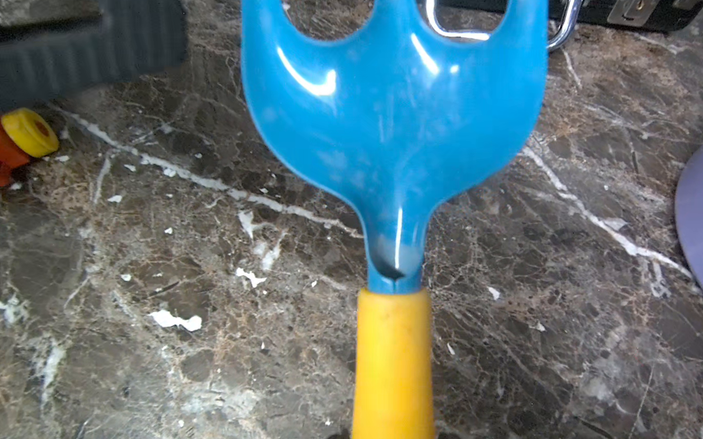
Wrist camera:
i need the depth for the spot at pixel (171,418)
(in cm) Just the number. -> 18.0
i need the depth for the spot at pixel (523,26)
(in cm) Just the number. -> 7.9
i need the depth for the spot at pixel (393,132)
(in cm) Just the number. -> 7.7
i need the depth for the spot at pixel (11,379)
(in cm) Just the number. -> 19.9
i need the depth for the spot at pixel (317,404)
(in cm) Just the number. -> 17.4
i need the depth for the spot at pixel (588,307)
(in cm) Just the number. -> 17.9
